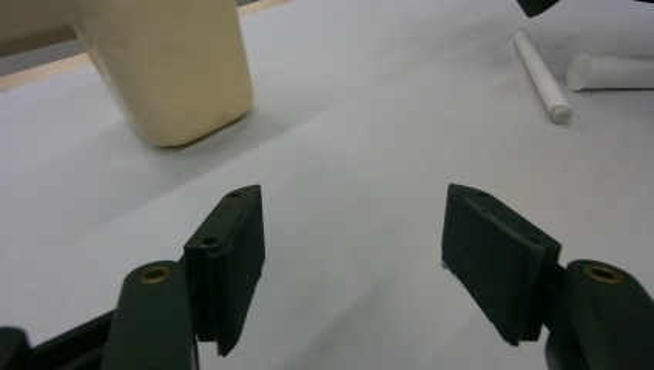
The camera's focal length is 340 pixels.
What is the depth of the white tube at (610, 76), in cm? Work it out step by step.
Physical span ≈ 2.3 cm
Opposite edges: (610, 57), (610, 88)
Span in pixels = 88 - 57 = 31 px
Distance = focal length * physical span / span in pixels = 340 * 2.3 / 31 = 25.2 cm
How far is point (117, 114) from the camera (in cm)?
26.9
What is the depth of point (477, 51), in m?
0.326
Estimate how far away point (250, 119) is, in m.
0.256
